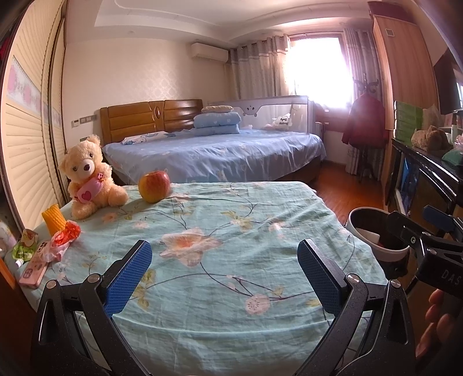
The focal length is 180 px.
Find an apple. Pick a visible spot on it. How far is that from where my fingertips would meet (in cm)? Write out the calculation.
Where the fingertips would meet: at (222, 236), depth ≈ 13.1 cm
Apple: at (154, 186), depth ≈ 43.6 cm
Forward = object depth - fingertip depth = 43.6 - 13.1 = 30.5 cm
Right of the fingertips ≈ -17.5 cm
Down from the fingertips ≈ -4.3 cm
Distance = √(forward² + right² + down²) = √(30.5² + (-17.5)² + (-4.3)²) = 35.4 cm
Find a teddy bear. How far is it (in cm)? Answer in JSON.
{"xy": [87, 179], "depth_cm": 37.0}
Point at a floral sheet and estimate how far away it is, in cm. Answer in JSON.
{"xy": [220, 254], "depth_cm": 26.9}
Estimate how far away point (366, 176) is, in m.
1.87
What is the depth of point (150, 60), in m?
2.11
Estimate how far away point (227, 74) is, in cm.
314.6
